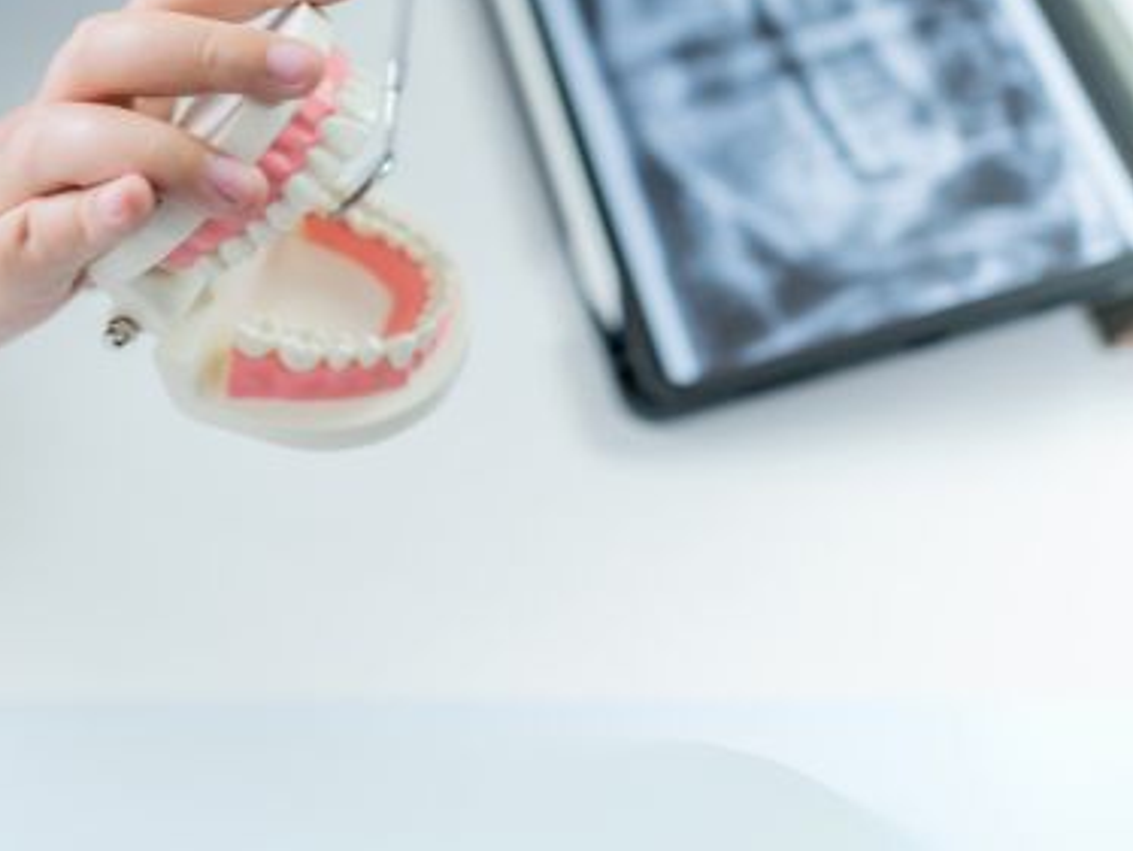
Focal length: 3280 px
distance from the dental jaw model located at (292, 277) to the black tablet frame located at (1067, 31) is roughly 26.2 cm
